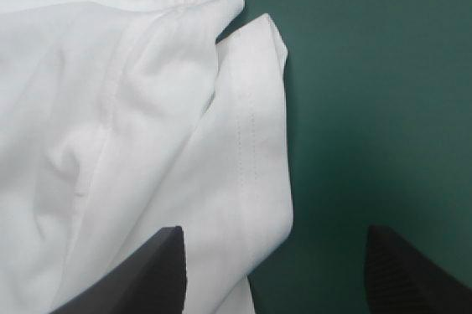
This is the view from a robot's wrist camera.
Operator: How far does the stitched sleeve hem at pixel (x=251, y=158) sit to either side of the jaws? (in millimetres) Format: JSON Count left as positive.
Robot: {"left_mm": 9}
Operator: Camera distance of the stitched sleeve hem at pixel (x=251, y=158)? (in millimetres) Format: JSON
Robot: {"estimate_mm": 180}
